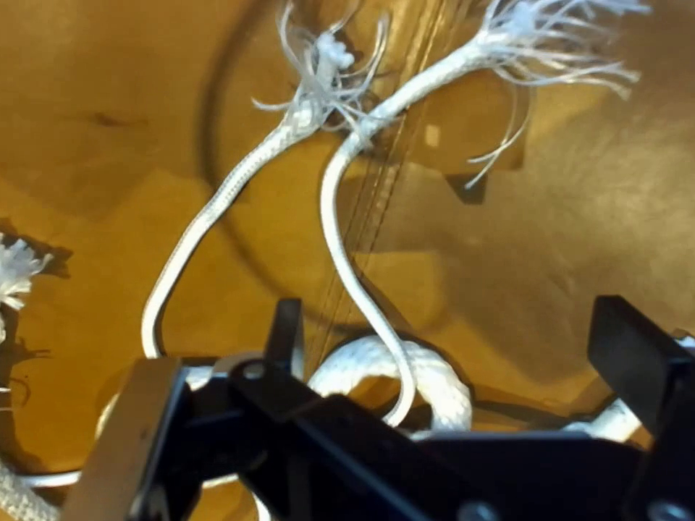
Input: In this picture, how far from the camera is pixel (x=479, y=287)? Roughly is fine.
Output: approx. 9 inches
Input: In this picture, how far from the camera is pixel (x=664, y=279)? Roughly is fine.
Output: approx. 9 inches
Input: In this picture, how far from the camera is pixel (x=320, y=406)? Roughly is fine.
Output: approx. 4 inches
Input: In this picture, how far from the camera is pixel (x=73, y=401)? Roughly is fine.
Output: approx. 10 inches
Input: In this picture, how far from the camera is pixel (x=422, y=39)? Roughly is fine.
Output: approx. 7 inches
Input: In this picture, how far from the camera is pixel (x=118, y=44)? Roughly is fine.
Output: approx. 7 inches
